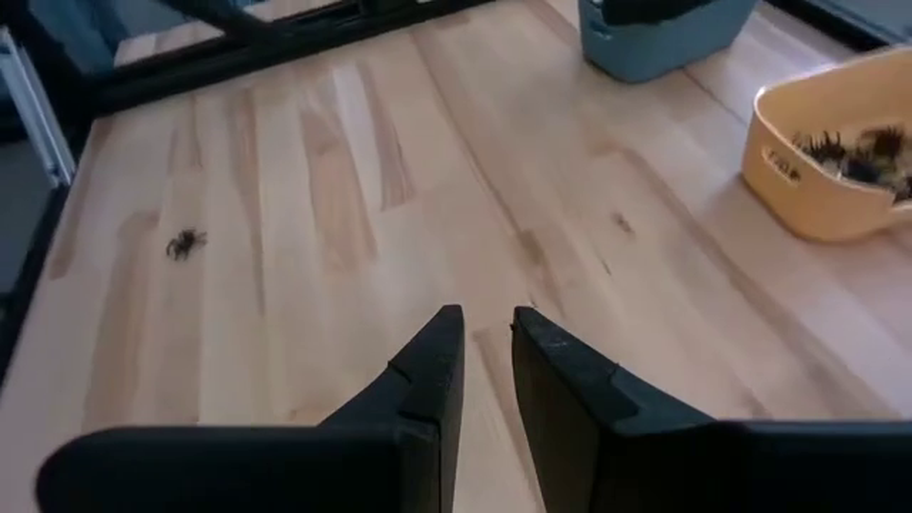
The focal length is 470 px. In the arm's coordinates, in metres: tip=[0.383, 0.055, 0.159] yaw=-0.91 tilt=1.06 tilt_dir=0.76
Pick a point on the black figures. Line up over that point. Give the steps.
Black figures: at (861, 168)
Where the gripper would land: (531, 494)
Gap right in the image ≈ 0.248 m
Gap up in the image ≈ 0.194 m
Image right, in the arm's axes = (cos(yaw), sin(yaw)) = (cos(-0.91), sin(-0.91)) = (0.614, -0.790)
Image up, in the arm's axes = (-sin(yaw), cos(yaw)) = (0.790, 0.614)
Move = gap right · image right + gap up · image up = 0.248 · (0.614, -0.790) + 0.194 · (0.790, 0.614) = (0.306, -0.077) m
New position = tip + move = (0.383, 0.055) + (0.306, -0.077) = (0.689, -0.022) m
Length of the move = √(0.306² + (-0.077)²) = 0.316 m
Lined up already (within 0.02 m)? 0.316 ≥ 0.02, so no
